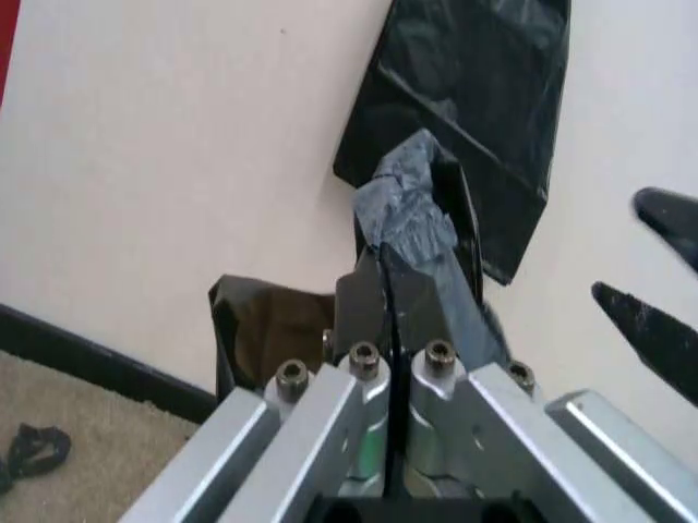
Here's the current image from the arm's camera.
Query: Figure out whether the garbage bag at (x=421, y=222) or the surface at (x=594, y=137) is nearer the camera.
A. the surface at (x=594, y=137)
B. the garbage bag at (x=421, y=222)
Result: B
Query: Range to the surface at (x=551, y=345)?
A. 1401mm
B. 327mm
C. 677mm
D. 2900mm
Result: C
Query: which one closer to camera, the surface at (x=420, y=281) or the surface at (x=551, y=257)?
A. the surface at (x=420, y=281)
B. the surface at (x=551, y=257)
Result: A
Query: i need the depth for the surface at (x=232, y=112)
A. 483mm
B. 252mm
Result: A
